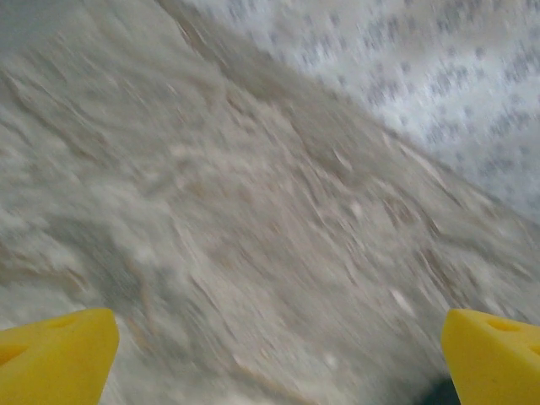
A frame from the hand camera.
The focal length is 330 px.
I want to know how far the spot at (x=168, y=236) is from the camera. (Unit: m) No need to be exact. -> 0.27 m
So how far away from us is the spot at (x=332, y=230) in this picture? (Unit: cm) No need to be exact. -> 35 cm
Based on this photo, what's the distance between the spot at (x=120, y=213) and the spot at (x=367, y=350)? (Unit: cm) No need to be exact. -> 25 cm
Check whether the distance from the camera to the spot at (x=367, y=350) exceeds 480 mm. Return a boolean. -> false
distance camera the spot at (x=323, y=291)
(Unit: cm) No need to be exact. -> 31 cm
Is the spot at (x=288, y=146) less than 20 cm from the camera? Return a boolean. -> false
